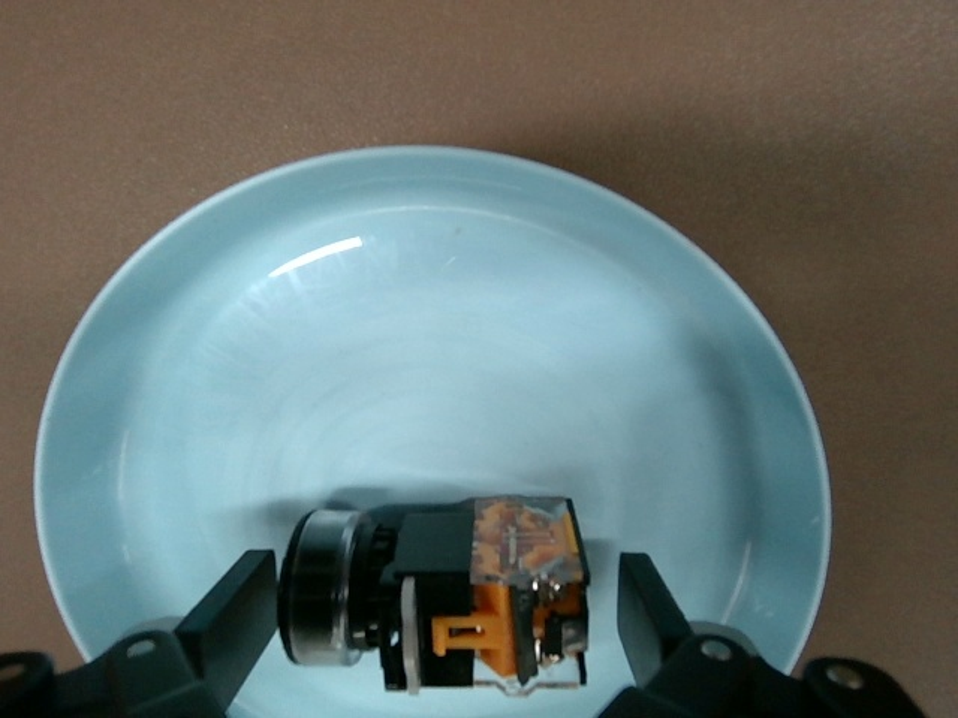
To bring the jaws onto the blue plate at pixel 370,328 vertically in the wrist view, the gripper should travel 73 mm up.
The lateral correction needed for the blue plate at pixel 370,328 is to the left.
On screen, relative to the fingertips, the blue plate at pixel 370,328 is higher.
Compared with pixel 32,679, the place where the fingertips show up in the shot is higher.
